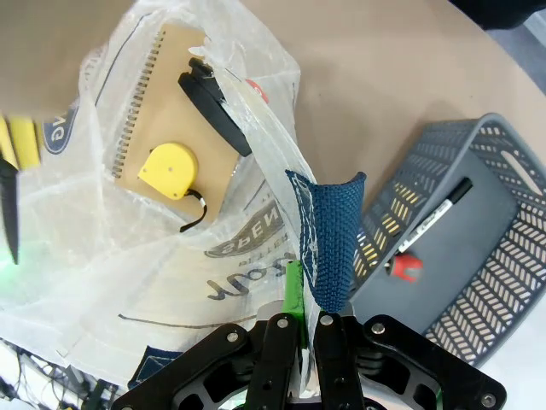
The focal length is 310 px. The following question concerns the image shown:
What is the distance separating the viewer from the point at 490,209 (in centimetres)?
34.7

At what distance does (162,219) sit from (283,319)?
285 millimetres

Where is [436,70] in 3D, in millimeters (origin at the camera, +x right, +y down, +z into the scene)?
(196, -173, 320)

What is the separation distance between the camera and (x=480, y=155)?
12.63 inches

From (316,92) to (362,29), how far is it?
0.10 metres

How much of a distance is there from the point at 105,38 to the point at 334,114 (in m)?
0.32

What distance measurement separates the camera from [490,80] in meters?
0.32

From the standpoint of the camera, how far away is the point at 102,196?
0.34 m

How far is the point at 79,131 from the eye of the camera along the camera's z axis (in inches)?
12.65

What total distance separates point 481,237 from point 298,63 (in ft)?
1.07

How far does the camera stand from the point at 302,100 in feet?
1.10

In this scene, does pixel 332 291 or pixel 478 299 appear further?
pixel 478 299

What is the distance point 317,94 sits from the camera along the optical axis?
334 millimetres

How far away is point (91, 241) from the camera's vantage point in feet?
1.14

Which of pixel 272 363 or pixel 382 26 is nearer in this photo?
pixel 272 363

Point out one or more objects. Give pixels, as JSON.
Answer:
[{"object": "yellow tape measure", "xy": [169, 171]}, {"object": "spiral notebook", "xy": [158, 102]}]

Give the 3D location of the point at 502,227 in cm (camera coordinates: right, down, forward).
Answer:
(31.2, 2.3, 35.1)

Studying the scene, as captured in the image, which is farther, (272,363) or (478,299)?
(478,299)
